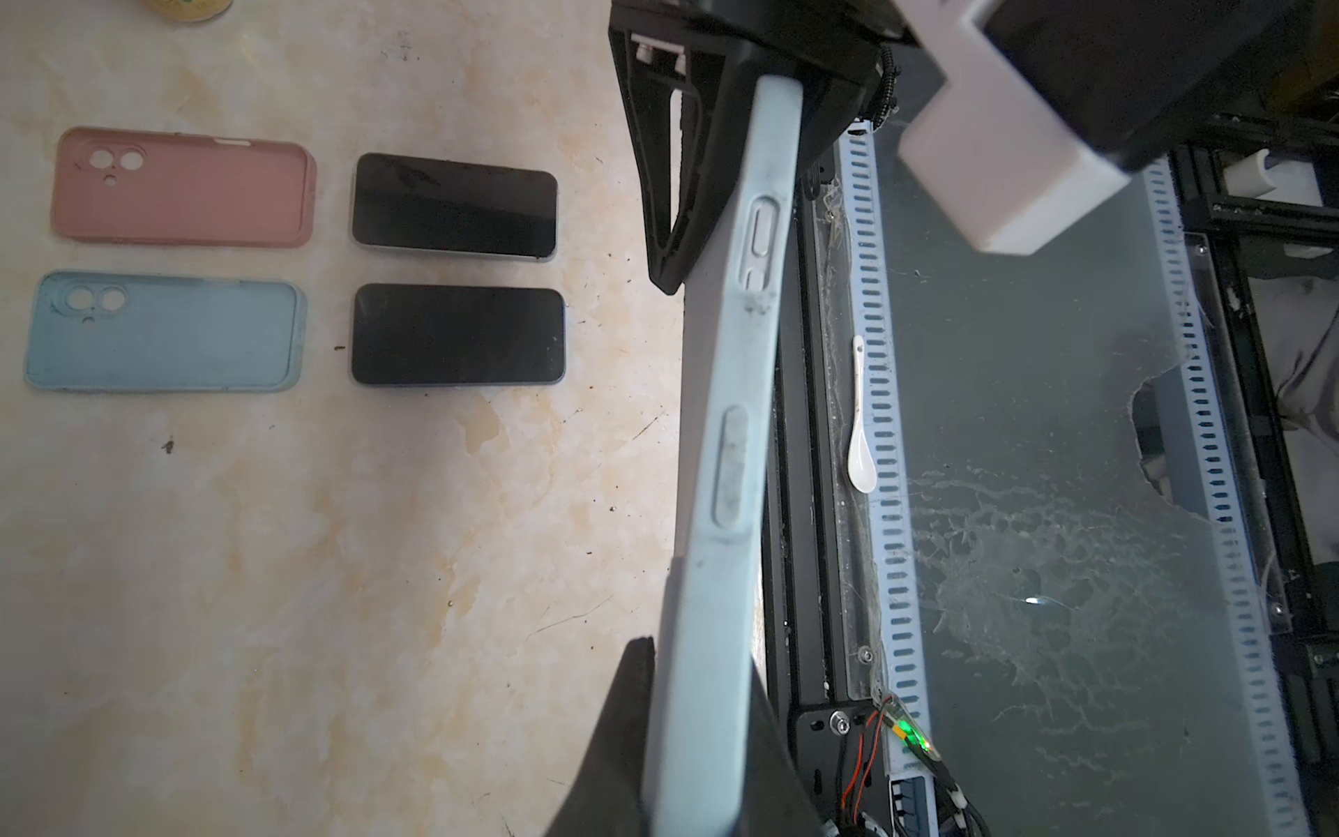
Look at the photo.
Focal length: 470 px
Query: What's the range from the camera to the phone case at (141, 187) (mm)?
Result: The depth is 327 millimeters.
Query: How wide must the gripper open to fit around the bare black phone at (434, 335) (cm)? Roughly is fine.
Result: Approximately 7 centimeters.
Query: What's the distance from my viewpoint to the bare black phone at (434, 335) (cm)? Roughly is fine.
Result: That's 35 centimeters.
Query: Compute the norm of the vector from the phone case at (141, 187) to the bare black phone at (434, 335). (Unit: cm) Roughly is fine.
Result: I get 22 centimeters.
